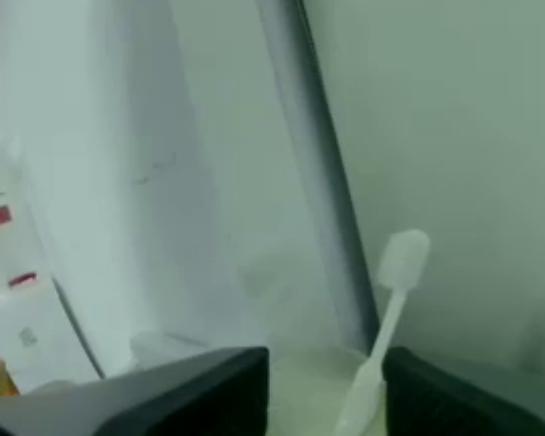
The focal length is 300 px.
Could you estimate how far the spot at (x=373, y=132) is from the camera (cm)?
28.9 cm
What's the range from the camera to the spot at (x=67, y=167) (cm)?
51.4 cm
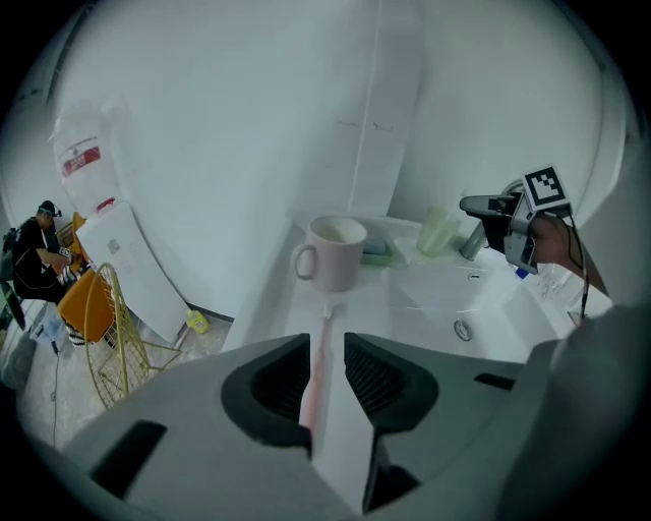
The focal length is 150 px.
Could you estimate how far the spot at (x=292, y=189) is from the camera (cm)?
34.8 cm
What's the range from the camera to the spot at (x=348, y=165) (cm)?
30.1 cm
